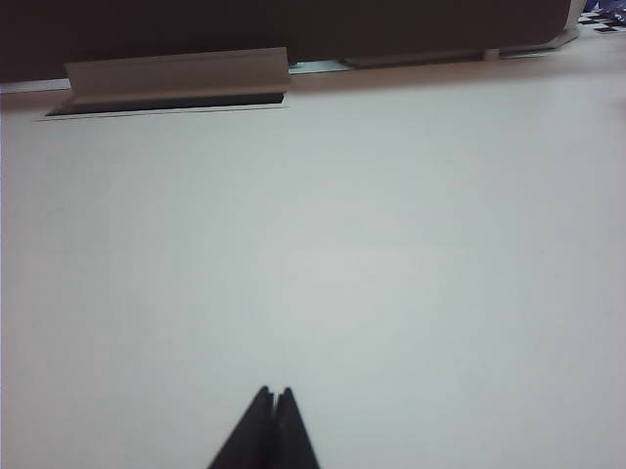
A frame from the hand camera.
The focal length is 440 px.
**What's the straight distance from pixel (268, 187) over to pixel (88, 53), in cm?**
~56.0 centimetres

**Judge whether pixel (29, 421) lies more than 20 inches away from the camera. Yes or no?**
no

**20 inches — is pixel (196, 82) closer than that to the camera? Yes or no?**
no

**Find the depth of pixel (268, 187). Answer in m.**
0.455 metres.

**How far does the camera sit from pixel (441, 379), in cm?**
About 25.2 centimetres from the camera.

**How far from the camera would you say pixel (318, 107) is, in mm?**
Estimated at 638 millimetres.

